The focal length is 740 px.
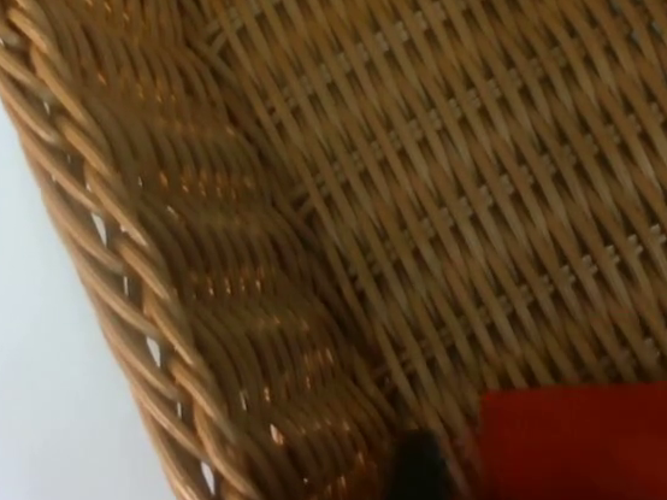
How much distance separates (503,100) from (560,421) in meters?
0.077

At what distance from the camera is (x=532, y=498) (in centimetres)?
15.8

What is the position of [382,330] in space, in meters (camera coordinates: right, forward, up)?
(0.012, 0.174, -0.019)

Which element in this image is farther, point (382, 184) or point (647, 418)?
point (382, 184)

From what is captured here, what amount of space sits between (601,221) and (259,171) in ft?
0.271

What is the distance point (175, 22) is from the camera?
0.639 ft

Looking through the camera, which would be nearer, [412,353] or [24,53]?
[24,53]

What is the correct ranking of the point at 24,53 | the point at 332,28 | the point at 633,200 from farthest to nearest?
the point at 332,28, the point at 633,200, the point at 24,53

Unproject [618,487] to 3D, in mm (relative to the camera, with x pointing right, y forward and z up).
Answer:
(60, 153, -50)

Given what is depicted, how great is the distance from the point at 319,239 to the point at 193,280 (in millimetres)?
48

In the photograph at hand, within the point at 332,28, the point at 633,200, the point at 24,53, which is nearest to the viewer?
the point at 24,53

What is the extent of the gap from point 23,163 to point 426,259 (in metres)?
0.119

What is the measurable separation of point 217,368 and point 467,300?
6.6 cm

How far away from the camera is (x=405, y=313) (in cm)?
17.5

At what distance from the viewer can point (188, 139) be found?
16.8 cm

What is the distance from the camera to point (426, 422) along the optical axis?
169 mm

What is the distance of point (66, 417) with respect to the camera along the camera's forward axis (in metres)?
0.196

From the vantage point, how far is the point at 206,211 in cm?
15.8

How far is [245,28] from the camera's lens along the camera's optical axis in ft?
0.646

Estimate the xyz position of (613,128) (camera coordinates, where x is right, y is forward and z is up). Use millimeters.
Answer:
(66, 176, 29)

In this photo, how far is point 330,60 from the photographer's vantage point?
0.622ft
